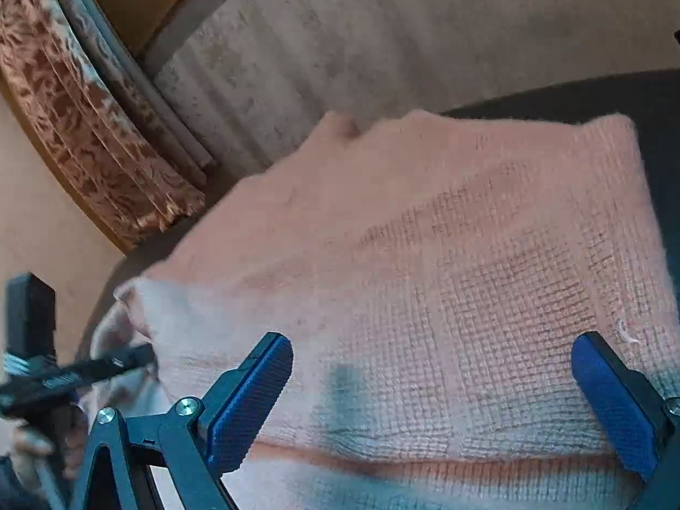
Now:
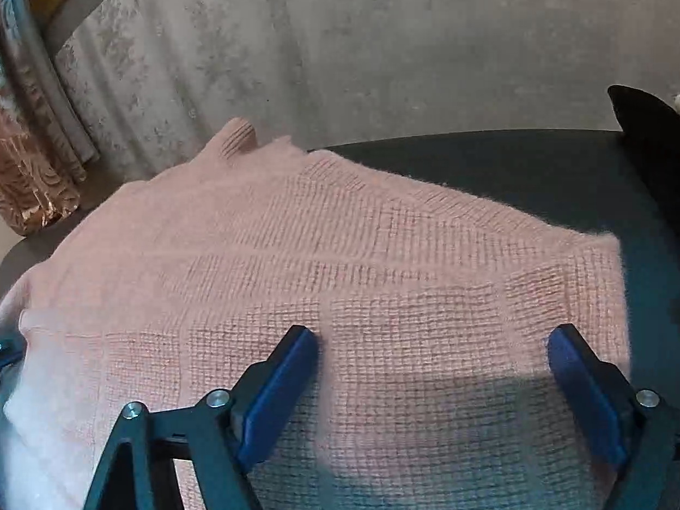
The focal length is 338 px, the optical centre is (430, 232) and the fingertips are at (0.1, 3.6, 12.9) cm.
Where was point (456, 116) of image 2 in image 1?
[554, 77]
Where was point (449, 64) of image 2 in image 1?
[543, 35]
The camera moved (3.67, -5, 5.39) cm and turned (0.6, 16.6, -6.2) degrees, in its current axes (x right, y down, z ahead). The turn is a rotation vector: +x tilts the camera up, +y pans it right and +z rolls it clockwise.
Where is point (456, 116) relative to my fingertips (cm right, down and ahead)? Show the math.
In image 1: (554, 77)
Lens distortion: too large to triangulate
Depth ≈ 34.0 cm
Right of the camera ≈ 2.8 cm
Down from the camera ≈ -12.2 cm
From the fingertips = (right, down, depth) − fingertips = (2.8, -12.2, 34.0) − (0.1, 3.6, 12.9) = (2.7, -15.8, 21.1) cm
Between the fingers? no
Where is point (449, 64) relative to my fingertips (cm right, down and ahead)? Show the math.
In image 1: (543, 35)
Lens distortion: too large to triangulate
Depth ≈ 30.5 cm
Right of the camera ≈ 1.9 cm
Down from the camera ≈ -16.7 cm
From the fingertips = (right, down, depth) − fingertips = (1.9, -16.7, 30.5) − (0.1, 3.6, 12.9) = (1.8, -20.3, 17.6) cm
Between the fingers? no
